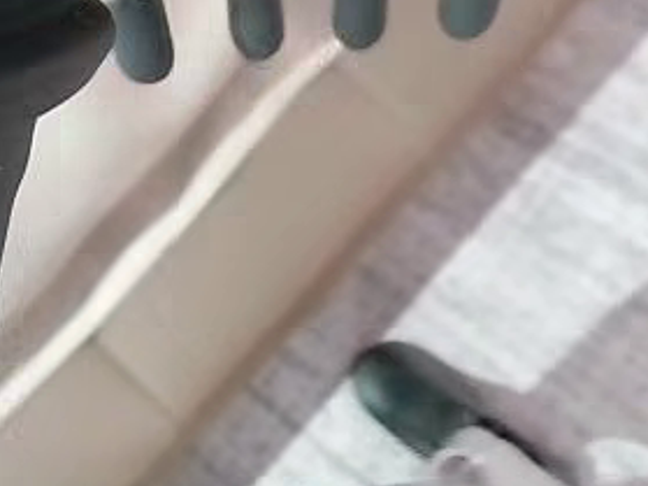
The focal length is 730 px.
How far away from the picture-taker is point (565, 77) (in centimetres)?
68.5

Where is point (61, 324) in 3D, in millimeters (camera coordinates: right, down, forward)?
(-141, 44, 391)

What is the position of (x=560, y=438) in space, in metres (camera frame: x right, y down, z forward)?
(0.197, 0.160, 0.632)

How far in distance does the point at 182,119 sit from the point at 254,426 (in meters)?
0.363

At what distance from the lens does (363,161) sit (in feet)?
1.412

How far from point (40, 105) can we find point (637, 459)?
0.655m

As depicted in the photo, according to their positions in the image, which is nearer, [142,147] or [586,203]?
[142,147]

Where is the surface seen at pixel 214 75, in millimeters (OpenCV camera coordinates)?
(-55, -86, 361)

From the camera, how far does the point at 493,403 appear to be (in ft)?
2.106

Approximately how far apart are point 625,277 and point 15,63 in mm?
661

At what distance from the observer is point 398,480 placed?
63.1 centimetres

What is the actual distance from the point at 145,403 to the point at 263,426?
0.826 feet

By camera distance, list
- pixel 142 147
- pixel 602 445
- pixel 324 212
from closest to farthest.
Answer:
pixel 142 147
pixel 324 212
pixel 602 445

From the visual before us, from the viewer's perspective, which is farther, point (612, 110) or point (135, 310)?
point (612, 110)

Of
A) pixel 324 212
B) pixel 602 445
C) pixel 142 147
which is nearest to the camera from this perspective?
pixel 142 147

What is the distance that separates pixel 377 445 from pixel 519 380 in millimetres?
133

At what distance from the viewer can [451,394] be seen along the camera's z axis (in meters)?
0.616

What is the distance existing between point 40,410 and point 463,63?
1.038 ft

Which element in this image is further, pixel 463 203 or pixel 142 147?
pixel 463 203

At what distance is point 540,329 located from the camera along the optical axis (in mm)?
649

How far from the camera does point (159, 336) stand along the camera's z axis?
1.344 ft

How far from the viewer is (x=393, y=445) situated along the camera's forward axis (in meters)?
0.639

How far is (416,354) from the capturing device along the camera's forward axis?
2.140 ft
